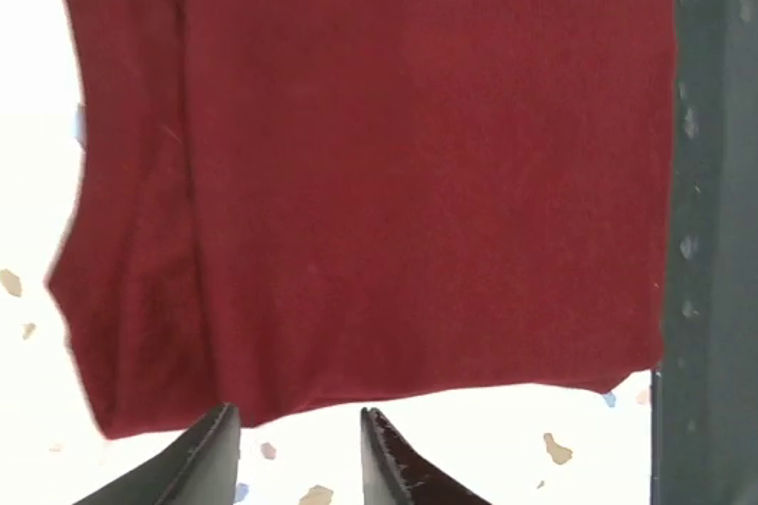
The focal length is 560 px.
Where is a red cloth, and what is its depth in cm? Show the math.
Location: (366, 187)
Edge pixels: (79, 206), (668, 206)
Span in pixels = 668 - 79 = 589 px
Real span: about 22.8 cm
Depth = focal length * real span / span in pixels = 560 * 22.8 / 589 = 21.7 cm
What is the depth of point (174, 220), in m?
0.196
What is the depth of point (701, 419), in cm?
26.0
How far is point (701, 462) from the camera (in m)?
0.263
